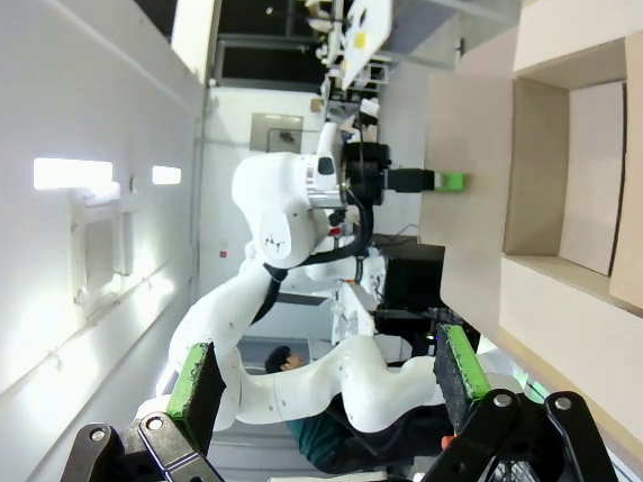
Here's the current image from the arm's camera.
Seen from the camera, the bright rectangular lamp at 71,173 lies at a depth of 217.9 cm.
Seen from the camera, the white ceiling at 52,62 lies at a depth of 179.9 cm.
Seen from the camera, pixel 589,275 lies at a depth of 42.1 cm.
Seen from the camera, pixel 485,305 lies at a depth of 75.2 cm.
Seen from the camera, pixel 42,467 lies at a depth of 172.2 cm.
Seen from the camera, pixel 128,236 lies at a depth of 308.0 cm.
